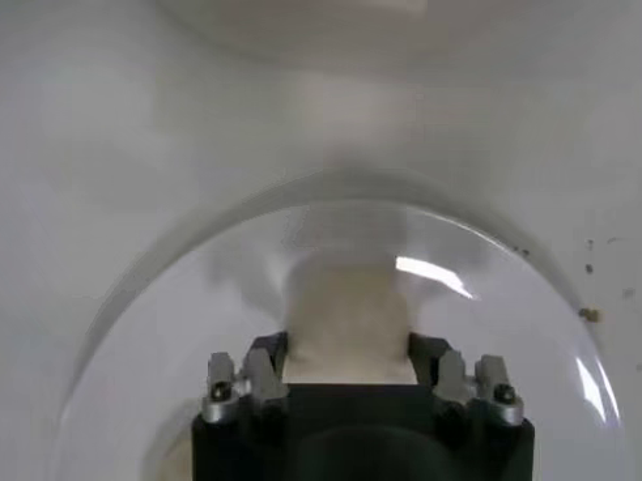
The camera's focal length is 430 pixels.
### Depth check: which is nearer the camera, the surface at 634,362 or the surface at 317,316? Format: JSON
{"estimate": "surface at 317,316"}

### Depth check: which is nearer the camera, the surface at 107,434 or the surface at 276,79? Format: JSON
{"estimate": "surface at 107,434"}

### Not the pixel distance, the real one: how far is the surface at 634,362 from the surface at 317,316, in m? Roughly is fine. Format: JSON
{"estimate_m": 0.21}

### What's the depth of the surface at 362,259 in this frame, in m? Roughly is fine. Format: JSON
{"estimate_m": 0.24}

